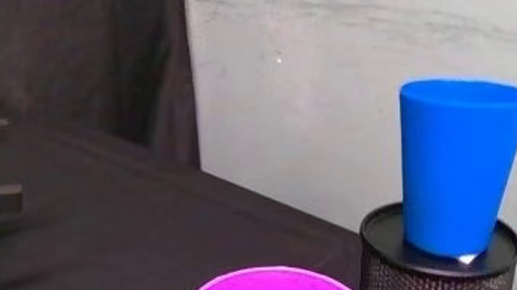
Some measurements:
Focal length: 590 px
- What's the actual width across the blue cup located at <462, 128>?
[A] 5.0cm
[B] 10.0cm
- [A] 5.0cm
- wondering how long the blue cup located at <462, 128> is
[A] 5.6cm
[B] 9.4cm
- [B] 9.4cm
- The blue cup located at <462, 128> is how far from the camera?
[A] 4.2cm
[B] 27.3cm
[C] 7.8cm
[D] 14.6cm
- [B] 27.3cm
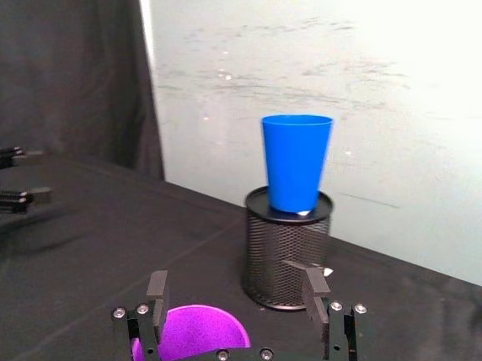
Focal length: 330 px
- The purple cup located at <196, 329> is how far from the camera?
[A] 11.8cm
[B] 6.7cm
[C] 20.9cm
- [C] 20.9cm
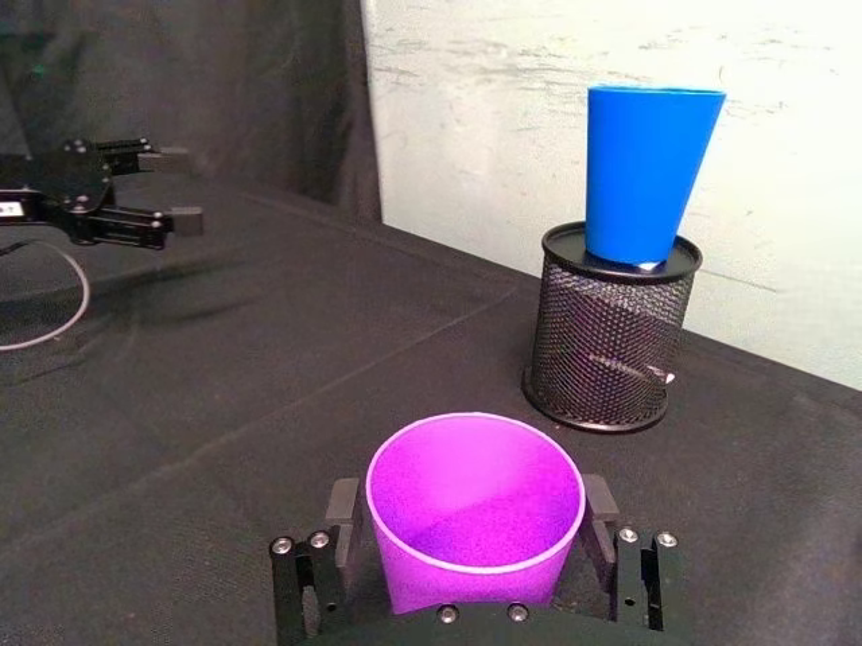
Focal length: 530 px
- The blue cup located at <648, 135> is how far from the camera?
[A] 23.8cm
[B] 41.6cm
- [A] 23.8cm
